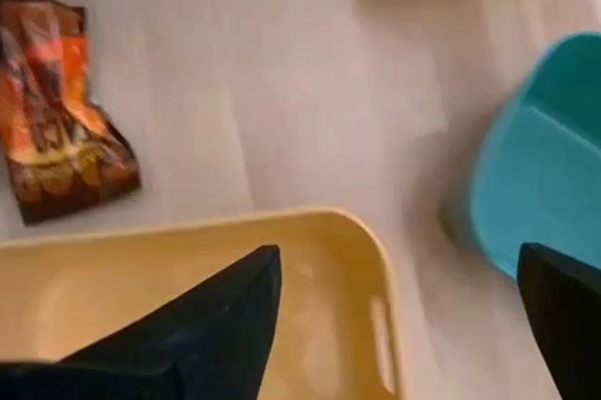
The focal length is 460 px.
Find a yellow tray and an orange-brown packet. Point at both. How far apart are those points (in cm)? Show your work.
Yellow tray: pixel (26, 300), depth ≈ 25.1 cm
Orange-brown packet: pixel (70, 158), depth ≈ 26.3 cm
Offset across the image ≈ 8.1 cm
Depth offset = 26.3 - 25.1 = 1.2 cm
Distance = sqrt(offset across the image^2 + depth offset^2) = sqrt(8.1^2 + 1.2^2) = 8.2 cm
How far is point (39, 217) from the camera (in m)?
0.266
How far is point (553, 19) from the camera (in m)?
0.349
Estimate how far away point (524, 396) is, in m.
0.308
